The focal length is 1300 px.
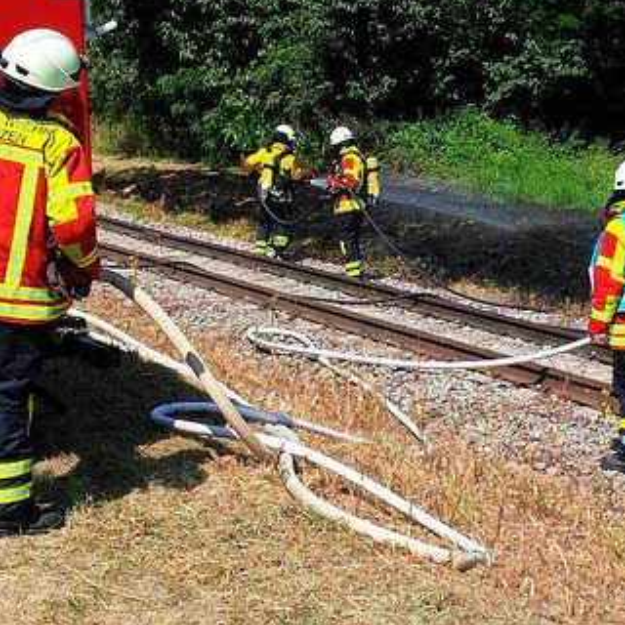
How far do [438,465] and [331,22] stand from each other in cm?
1341

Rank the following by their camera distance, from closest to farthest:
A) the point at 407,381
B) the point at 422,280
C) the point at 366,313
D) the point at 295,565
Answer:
the point at 295,565 < the point at 407,381 < the point at 366,313 < the point at 422,280

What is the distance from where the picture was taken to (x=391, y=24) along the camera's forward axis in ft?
63.6

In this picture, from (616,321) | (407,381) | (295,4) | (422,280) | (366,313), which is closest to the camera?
(616,321)

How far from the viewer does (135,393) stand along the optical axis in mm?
7763

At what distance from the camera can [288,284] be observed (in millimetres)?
13116

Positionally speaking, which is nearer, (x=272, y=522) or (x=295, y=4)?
(x=272, y=522)

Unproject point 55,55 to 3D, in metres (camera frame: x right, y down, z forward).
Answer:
(-1.04, -1.05, 5.35)

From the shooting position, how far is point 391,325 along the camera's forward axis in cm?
1035

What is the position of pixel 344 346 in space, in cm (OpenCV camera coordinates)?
(25, 26, 1013)

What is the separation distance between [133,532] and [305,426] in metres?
1.59

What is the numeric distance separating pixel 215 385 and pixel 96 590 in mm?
1481

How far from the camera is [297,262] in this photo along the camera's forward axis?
14.6 metres

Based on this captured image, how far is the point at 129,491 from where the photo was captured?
610cm

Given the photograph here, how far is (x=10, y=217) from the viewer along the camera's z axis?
5.31m

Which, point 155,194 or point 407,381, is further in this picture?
point 155,194

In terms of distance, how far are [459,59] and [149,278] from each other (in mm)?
8702

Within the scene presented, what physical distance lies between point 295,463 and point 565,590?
1749mm

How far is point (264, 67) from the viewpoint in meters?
21.3

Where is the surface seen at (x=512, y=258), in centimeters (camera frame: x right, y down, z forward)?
(216, -58, 1389)

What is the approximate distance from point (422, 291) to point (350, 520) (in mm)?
6855

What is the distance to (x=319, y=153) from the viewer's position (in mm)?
20225
